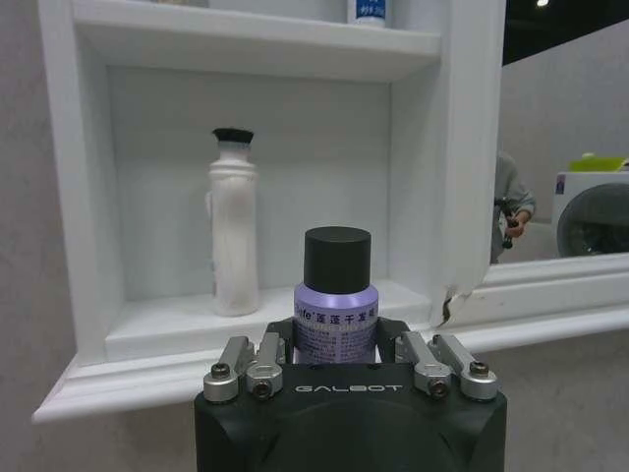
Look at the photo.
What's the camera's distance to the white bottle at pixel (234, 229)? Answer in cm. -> around 29 centimetres
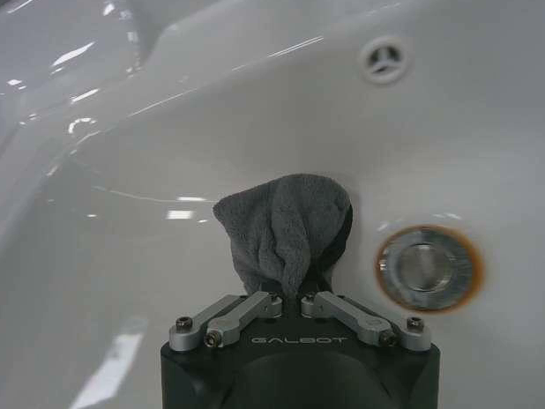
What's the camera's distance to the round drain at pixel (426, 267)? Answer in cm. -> around 23 centimetres
